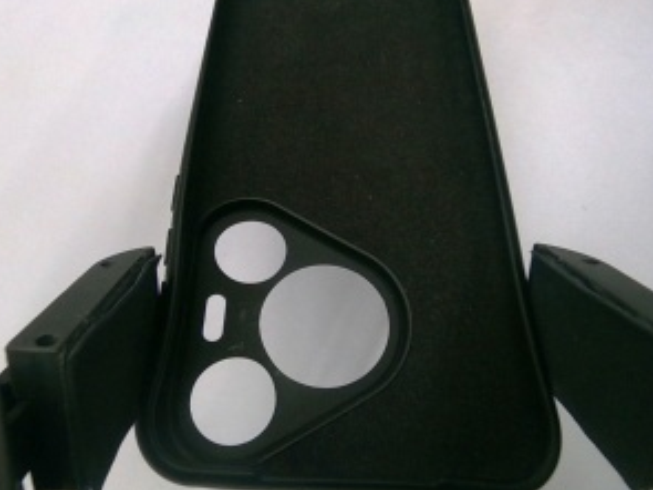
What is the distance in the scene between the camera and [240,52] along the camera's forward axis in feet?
0.457

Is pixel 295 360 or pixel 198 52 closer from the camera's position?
pixel 295 360

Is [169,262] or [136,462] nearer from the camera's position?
[169,262]

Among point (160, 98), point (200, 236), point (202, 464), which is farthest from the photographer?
point (160, 98)

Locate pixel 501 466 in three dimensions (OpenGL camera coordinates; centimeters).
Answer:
(2.9, -3.7, -8.2)

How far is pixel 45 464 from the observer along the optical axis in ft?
0.211

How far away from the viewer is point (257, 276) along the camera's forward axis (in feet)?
0.669

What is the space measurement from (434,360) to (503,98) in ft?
0.539

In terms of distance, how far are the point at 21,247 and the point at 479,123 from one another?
0.715 ft

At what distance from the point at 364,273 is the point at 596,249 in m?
0.132

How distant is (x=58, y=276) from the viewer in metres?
0.216

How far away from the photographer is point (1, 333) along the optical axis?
211 millimetres

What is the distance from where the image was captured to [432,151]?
0.112 metres

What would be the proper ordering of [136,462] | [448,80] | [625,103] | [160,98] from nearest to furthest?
[448,80] → [136,462] → [625,103] → [160,98]

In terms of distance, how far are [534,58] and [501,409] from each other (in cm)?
18.6

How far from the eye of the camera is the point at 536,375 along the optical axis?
0.285 feet

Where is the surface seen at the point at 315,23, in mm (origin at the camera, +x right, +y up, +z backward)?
(-4, 68, -146)

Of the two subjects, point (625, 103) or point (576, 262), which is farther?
point (625, 103)

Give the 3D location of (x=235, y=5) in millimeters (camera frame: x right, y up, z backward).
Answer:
(-29, 77, -152)

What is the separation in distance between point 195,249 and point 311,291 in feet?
0.332

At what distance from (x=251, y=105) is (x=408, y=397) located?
0.083 m

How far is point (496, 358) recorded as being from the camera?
88 mm

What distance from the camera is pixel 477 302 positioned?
0.093 meters
